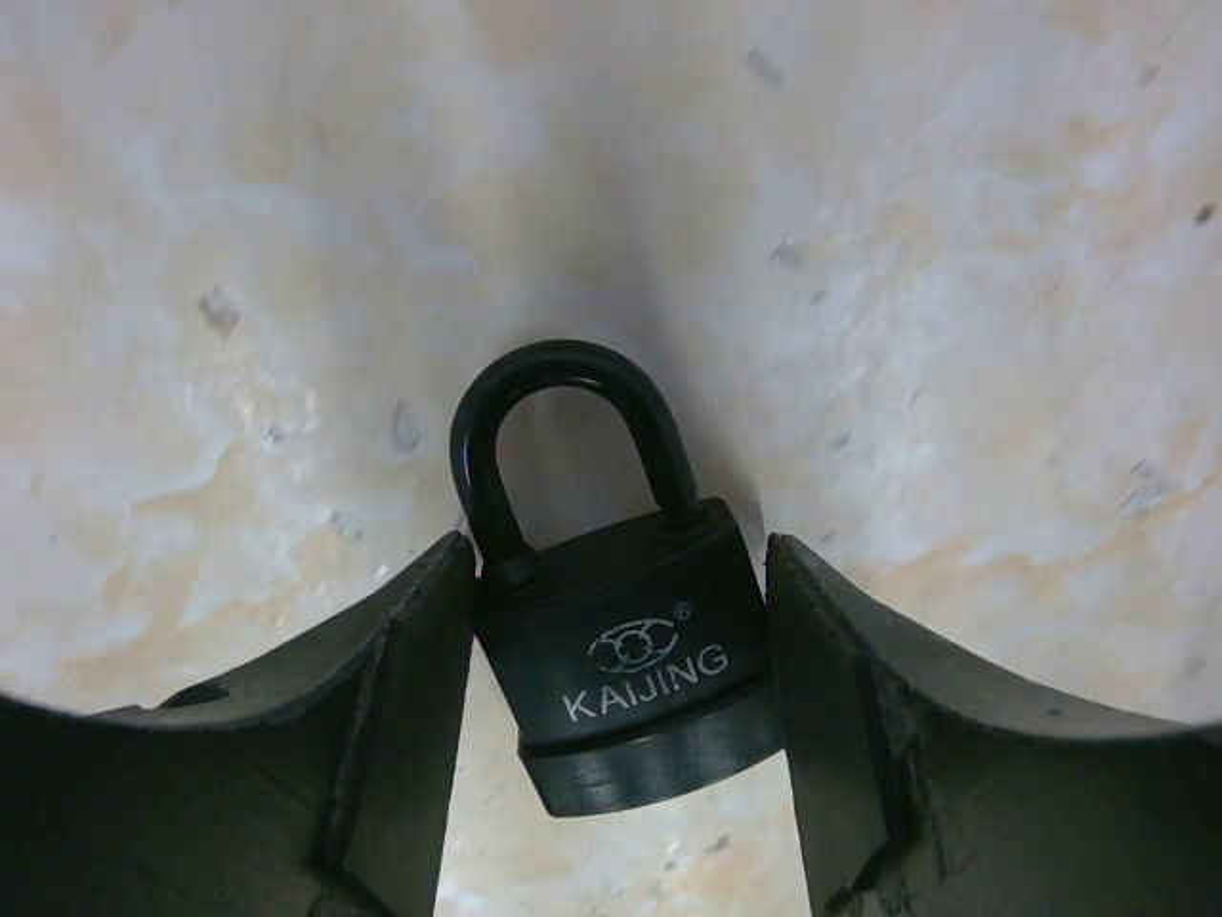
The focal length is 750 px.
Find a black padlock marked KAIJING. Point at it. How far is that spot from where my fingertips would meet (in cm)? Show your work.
Where the fingertips would meet: at (625, 555), depth ≈ 14.9 cm
Black padlock marked KAIJING: at (625, 631), depth ≈ 13.0 cm
Forward = object depth − fingertip depth = 13.0 − 14.9 = -1.9 cm
Right of the fingertips ≈ 0.0 cm
Down from the fingertips ≈ 1.1 cm
Total distance = √(forward² + right² + down²) = √((-1.9)² + 0.0² + 1.1²) = 2.2 cm
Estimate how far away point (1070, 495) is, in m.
0.156
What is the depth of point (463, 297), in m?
0.136
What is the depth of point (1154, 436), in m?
0.152
